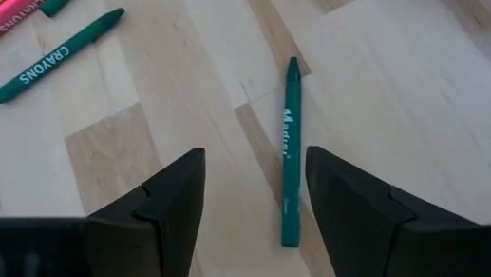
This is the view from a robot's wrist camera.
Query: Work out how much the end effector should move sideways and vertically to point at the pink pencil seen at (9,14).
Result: 14.6 cm left, 4.6 cm up
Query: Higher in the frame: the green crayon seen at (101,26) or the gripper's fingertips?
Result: the green crayon seen at (101,26)
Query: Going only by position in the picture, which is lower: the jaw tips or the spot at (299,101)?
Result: the jaw tips
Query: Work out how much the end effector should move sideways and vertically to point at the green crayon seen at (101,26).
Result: 8.4 cm left, 4.0 cm up
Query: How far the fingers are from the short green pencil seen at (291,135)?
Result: ~3.9 cm
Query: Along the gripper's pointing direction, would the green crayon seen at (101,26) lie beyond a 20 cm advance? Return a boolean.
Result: false
